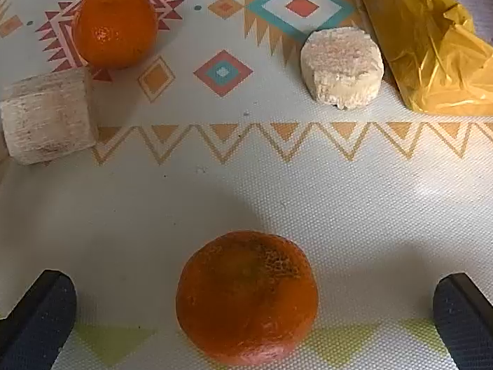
Input: How far from the camera would you say the lone tangerine is in meters?
Output: 0.086
Input: How wide is the lone tangerine, for grasping purposes in meters?
Output: 0.032
